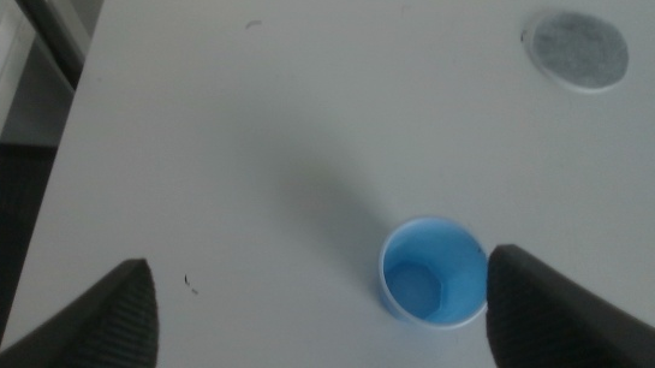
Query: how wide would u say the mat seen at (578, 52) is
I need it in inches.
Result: Around 3.6 inches, I'd say.
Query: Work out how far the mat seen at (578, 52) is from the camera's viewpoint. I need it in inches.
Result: Approximately 19.7 inches.
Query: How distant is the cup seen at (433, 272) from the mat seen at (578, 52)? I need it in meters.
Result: Approximately 0.257 meters.
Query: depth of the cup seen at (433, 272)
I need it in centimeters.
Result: Roughly 40.5 centimeters.
